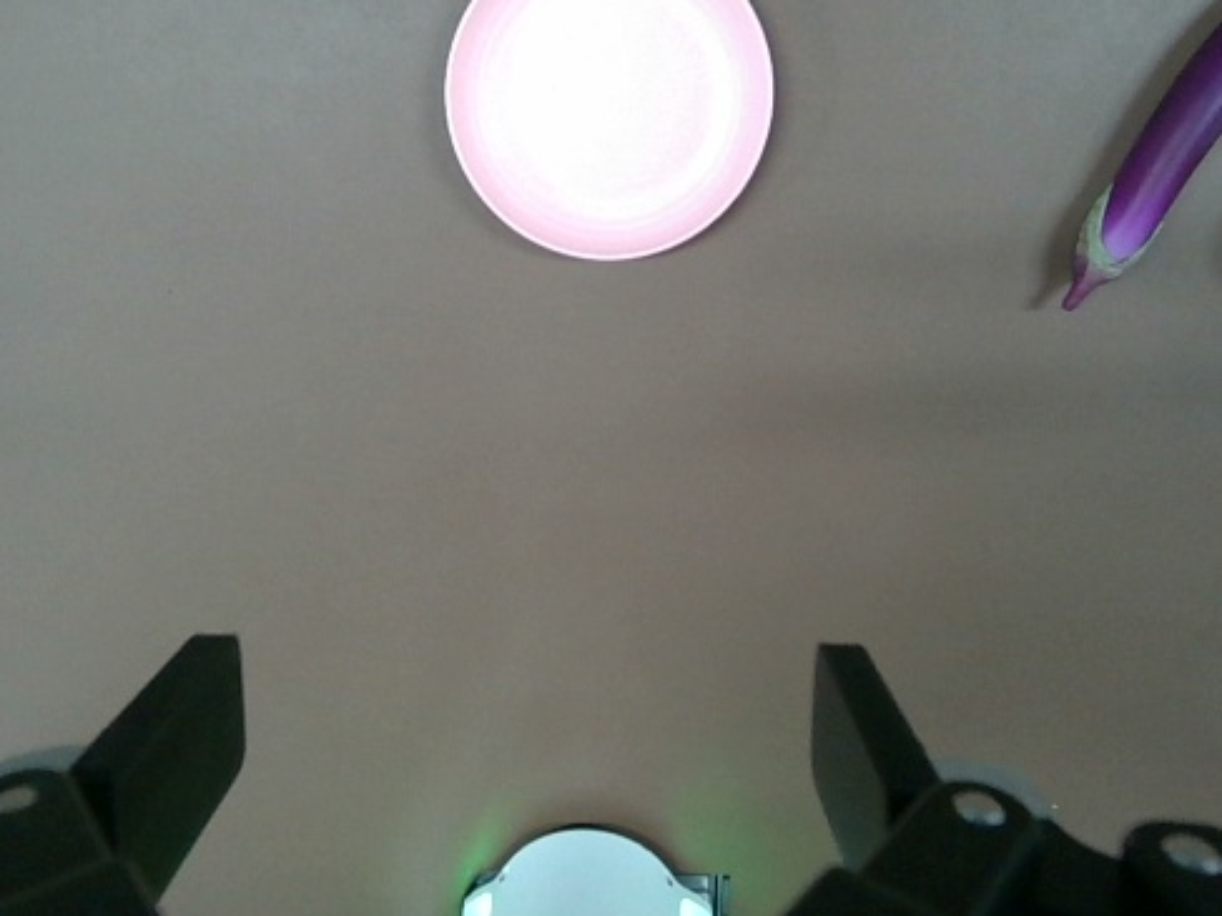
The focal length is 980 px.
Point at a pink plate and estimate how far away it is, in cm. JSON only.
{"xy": [608, 94], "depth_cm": 60.2}
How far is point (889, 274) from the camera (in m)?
0.627
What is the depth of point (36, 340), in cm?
66.4
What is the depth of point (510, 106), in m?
0.606
